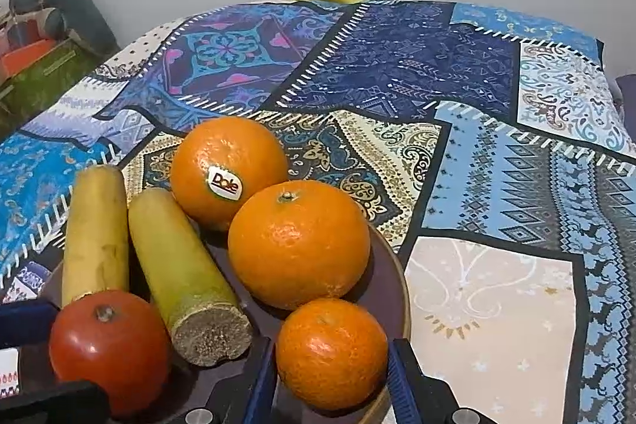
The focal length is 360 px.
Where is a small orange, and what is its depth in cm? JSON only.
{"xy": [331, 354], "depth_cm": 10.8}
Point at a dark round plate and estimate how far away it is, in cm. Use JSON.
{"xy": [387, 285], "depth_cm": 15.9}
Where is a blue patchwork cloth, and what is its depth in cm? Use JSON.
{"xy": [455, 67], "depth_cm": 28.4}
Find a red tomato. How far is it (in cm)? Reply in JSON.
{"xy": [111, 349], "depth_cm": 10.6}
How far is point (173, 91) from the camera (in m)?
0.304
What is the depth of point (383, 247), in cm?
17.3
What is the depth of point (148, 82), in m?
0.306
